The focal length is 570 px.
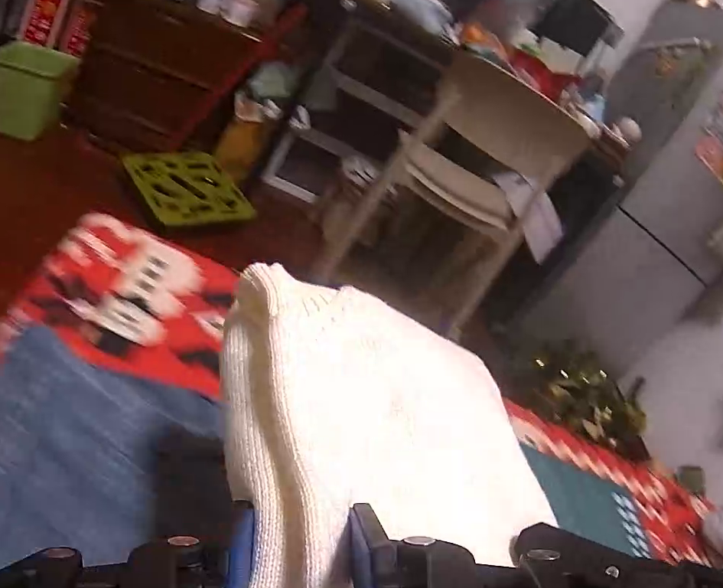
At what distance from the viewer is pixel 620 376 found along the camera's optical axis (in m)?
1.966

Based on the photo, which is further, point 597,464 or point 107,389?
point 597,464

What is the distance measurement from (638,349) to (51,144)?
2.036 m

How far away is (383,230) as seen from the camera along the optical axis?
1.800 meters

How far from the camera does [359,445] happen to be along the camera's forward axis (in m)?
0.159

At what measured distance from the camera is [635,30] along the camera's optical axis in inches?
71.42

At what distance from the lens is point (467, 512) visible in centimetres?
17.4

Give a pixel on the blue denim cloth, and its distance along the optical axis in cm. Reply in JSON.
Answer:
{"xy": [60, 430], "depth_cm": 23.8}

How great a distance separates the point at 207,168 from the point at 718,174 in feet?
5.088

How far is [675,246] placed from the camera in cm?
165.1

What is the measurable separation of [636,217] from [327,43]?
1.030 metres

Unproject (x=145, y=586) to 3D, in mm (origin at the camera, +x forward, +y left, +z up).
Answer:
(75, 33, -44)

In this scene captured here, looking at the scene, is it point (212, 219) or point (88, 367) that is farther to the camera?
point (212, 219)

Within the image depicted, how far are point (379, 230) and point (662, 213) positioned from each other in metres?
0.909

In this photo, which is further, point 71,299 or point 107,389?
point 71,299

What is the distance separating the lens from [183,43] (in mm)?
1477

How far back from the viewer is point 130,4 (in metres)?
1.412

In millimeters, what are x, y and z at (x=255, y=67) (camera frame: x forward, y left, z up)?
(1565, 292, 673)
